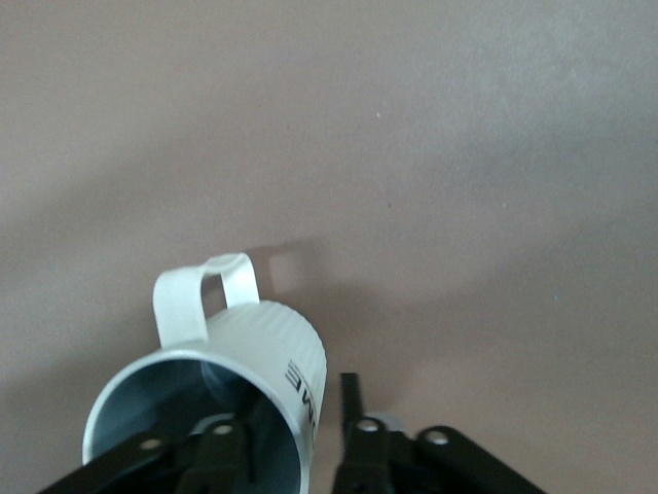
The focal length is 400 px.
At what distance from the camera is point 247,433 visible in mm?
120

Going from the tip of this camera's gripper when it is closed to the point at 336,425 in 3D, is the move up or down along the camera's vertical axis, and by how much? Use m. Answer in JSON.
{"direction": "down", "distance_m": 0.041}

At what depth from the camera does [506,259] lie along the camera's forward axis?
0.215m

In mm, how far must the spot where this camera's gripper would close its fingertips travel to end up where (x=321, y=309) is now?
66

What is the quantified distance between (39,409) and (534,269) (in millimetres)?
305

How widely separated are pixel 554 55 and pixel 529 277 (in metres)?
0.116

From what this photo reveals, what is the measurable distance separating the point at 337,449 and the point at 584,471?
0.140 m

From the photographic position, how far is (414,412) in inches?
8.91

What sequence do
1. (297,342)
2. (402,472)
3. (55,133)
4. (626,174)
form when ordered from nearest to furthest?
(402,472) → (297,342) → (626,174) → (55,133)

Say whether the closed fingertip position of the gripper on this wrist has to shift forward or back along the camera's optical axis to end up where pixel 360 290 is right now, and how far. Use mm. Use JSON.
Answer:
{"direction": "forward", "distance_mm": 59}

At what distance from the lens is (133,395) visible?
0.152 meters

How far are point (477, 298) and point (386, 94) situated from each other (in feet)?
0.399

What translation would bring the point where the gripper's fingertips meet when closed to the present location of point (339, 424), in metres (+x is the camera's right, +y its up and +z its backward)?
(0.015, -0.040, -0.061)

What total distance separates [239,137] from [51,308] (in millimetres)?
154

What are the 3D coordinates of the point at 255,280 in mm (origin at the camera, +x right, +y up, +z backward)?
(-43, -18, -225)

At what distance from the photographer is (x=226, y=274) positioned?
204mm

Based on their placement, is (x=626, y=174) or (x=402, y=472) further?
(x=626, y=174)

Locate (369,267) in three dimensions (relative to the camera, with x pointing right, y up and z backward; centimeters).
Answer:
(2.1, -1.0, -22.1)

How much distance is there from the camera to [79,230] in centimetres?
23.2

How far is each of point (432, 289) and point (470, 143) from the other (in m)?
0.081

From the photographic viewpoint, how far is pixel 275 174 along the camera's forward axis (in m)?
0.220

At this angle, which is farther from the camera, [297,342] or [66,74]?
[66,74]

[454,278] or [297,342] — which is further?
[454,278]

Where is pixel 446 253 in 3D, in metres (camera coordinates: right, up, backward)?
(0.063, -0.003, -0.217)

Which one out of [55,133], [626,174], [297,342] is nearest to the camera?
[297,342]

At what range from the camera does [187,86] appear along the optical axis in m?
0.219

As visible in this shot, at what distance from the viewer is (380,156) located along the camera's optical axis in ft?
0.706
